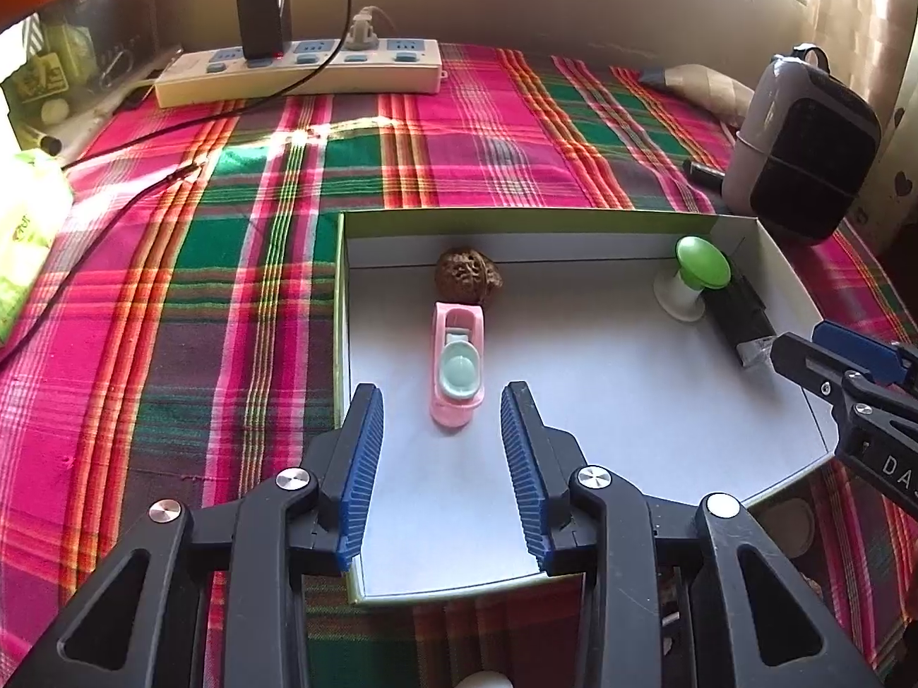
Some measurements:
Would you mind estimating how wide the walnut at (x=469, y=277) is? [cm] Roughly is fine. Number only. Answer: 3
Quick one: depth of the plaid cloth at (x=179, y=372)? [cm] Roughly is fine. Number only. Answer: 16
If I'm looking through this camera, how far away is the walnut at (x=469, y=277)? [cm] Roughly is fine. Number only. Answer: 18
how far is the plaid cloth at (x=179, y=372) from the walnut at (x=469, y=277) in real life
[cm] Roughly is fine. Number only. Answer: 13
